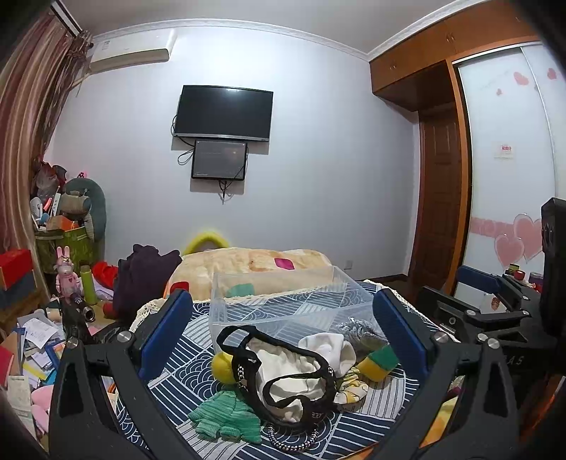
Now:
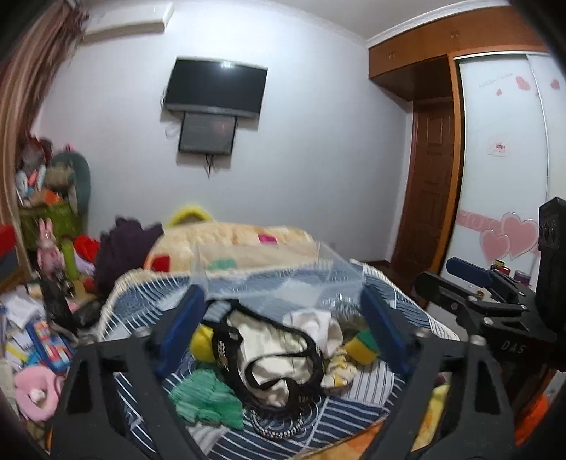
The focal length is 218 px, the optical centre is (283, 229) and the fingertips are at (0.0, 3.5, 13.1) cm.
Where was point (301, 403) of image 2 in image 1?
[315, 419]
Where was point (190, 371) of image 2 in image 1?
[212, 392]
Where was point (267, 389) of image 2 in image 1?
[283, 407]
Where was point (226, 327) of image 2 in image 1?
[245, 351]
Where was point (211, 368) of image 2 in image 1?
[231, 390]
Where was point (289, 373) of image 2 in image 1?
[304, 392]
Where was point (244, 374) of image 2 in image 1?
[262, 394]
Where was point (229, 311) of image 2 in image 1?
[247, 336]
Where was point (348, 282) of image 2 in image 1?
[361, 304]
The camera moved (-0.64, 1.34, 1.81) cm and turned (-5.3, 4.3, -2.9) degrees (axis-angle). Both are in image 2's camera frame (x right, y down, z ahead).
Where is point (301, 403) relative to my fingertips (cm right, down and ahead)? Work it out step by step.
Match in image 1: (315, 419)
Lens distortion: too large to triangulate
Depth by eye ≈ 15.6 cm
Right of the camera ≈ 1.7 cm
Down from the camera ≈ 16.3 cm
From the fingertips = (right, down, depth) − fingertips = (1.7, 16.3, 15.6) − (0.0, 3.5, 13.1) = (1.7, 12.8, 2.5) cm
If I closed now, would that point be between the fingertips? no
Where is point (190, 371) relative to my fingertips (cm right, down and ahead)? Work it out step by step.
Match in image 1: (212, 392)
Lens distortion: too large to triangulate
Depth by eye ≈ 20.1 cm
Right of the camera ≈ -11.1 cm
Down from the camera ≈ 16.9 cm
From the fingertips = (right, down, depth) − fingertips = (-11.1, 16.9, 20.1) − (0.0, 3.5, 13.1) = (-11.1, 13.4, 7.0) cm
If I closed now, would that point be between the fingertips? no
